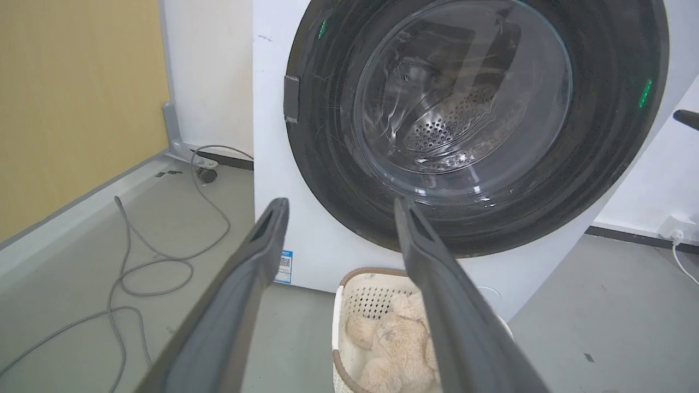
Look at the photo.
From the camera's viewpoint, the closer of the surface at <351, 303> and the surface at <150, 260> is the surface at <351, 303>.
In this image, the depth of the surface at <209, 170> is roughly 994 millimeters.
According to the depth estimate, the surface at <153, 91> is 875 millimeters from the camera.
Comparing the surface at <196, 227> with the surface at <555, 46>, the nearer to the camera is the surface at <555, 46>.
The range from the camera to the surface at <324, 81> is 364 millimeters.
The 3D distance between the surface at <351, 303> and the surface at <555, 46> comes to 558 millimeters.
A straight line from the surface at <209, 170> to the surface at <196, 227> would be 279 millimeters long.
